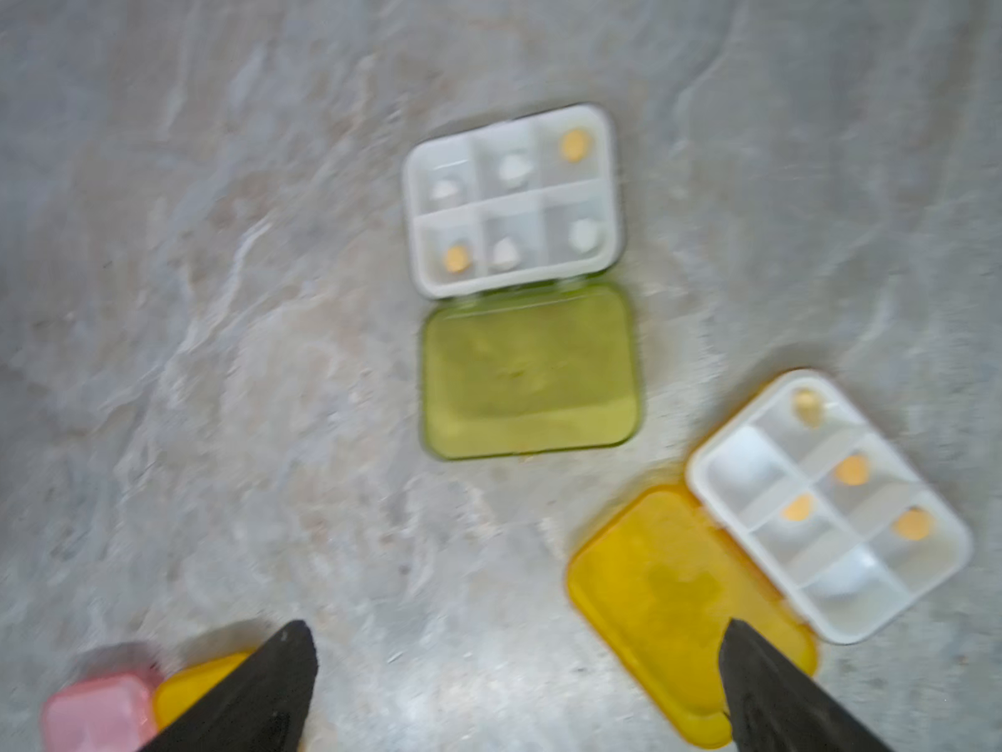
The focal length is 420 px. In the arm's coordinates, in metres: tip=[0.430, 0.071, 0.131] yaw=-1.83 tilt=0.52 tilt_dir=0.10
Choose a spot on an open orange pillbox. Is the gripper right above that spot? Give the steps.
Open orange pillbox: at (825, 501)
Spot straight below the gripper: (557, 511)
Gap right in the picture ≈ 0.117 m
Gap up in the picture ≈ 0.012 m
Picture right, in the arm's axes = (cos(yaw), sin(yaw)) = (cos(-1.83), sin(-1.83)) = (-0.256, -0.967)
Picture up, in the arm's axes = (-sin(yaw), cos(yaw)) = (0.967, -0.256)
Move = gap right × picture right + gap up × picture up = 0.117 × (-0.256, -0.967) + 0.012 × (0.967, -0.256) = (-0.018, -0.116) m
Goal = tip + move = (0.430, 0.071) + (-0.018, -0.116) = (0.412, -0.045) m
Length of the move = √((-0.018)² + (-0.116)²) = 0.117 m
Lined up (within 0.02 m)? 0.117 ≥ 0.02, so no
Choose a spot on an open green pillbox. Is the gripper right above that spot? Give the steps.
Open green pillbox: at (511, 203)
Spot straight below the gripper: (557, 511)
Gap right in the picture ≈ -0.020 m
Gap up in the picture ≈ 0.137 m
Picture right, in the arm's axes = (cos(yaw), sin(yaw)) = (cos(-1.83), sin(-1.83)) = (-0.256, -0.967)
Picture up, in the arm's axes = (-sin(yaw), cos(yaw)) = (0.967, -0.256)
Move = gap right × picture right + gap up × picture up = -0.020 × (-0.256, -0.967) + 0.137 × (0.967, -0.256) = (0.138, -0.016) m
Goal = tip + move = (0.430, 0.071) + (0.138, -0.016) = (0.568, 0.055) m
Length of the move = √(0.138² + (-0.016)²) = 0.139 m
Lined up (within 0.02 m)? 0.139 ≥ 0.02, so no
